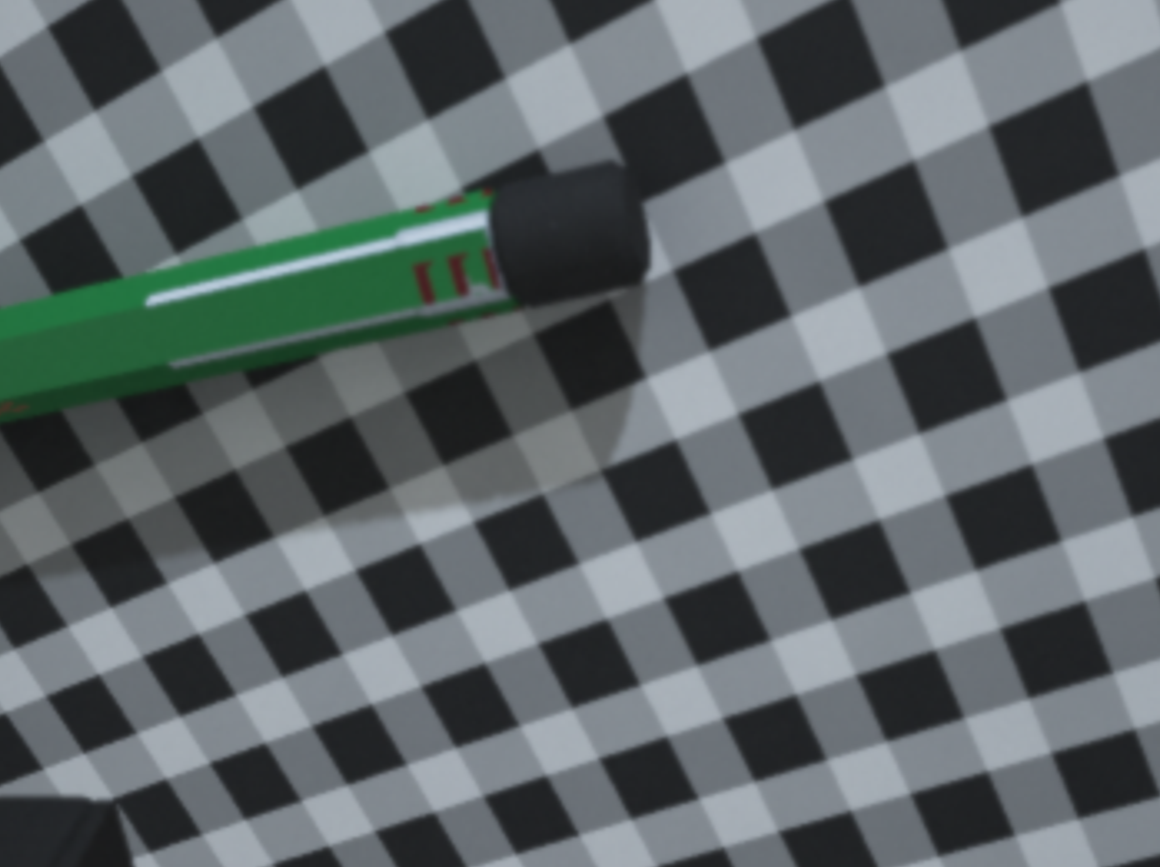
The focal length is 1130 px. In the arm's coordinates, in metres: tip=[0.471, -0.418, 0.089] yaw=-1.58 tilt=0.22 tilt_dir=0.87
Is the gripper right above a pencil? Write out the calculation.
Pencil: at (234, 313)
Where the gripper would land: (692, 699)
Gap right in the picture ≈ -0.038 m
Gap up in the picture ≈ 0.040 m
Picture right, in the arm's axes = (cos(yaw), sin(yaw)) = (cos(-1.58), sin(-1.58)) = (-0.009, -1.000)
Picture up, in the arm's axes = (-sin(yaw), cos(yaw)) = (1.000, -0.009)
Move = gap right · picture right + gap up · picture up = -0.038 · (-0.009, -1.000) + 0.040 · (1.000, -0.009) = (0.040, 0.038) m
Target = tip + move = (0.471, -0.418) + (0.040, 0.038) = (0.511, -0.380) m
Distance to move = √(0.040² + 0.038²) = 0.055 m
Lined up (within 0.02 m)? 0.055 ≥ 0.02, so no
